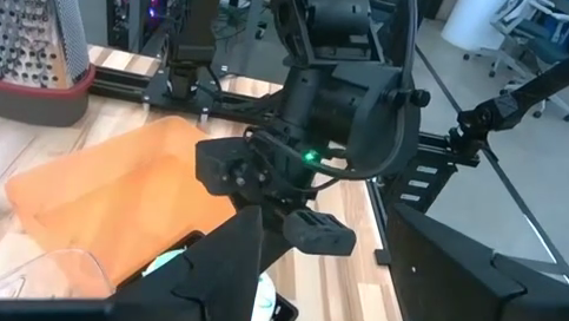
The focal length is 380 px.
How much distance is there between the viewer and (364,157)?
11.26 inches

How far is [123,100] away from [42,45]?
188mm

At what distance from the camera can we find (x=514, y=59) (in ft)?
12.599

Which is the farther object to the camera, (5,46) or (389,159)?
(5,46)

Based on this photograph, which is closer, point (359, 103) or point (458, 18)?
point (359, 103)

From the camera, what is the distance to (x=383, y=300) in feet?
1.683

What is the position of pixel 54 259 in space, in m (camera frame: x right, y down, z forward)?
(-0.270, 0.116, 0.454)

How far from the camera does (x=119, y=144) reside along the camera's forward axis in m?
0.552

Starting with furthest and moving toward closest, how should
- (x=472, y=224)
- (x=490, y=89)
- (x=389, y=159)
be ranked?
(x=490, y=89), (x=472, y=224), (x=389, y=159)

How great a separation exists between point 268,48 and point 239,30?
0.287 m

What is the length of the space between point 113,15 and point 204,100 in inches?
74.11

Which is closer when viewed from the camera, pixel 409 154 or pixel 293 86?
pixel 409 154

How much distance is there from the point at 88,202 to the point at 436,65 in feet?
11.935

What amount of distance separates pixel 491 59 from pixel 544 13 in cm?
65.0

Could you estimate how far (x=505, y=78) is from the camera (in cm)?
373.7

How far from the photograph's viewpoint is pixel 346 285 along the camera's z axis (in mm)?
518

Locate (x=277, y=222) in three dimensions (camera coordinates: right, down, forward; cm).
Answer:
(-0.6, 5.4, 33.8)

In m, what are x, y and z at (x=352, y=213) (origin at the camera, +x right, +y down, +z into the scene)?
(0.114, 0.087, 0.634)

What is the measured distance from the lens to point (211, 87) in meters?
0.767

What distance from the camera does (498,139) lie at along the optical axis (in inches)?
107.96

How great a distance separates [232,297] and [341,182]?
24.61 inches

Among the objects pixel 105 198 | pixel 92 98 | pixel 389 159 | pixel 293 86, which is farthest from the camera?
pixel 92 98

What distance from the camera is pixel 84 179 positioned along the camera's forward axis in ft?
1.729
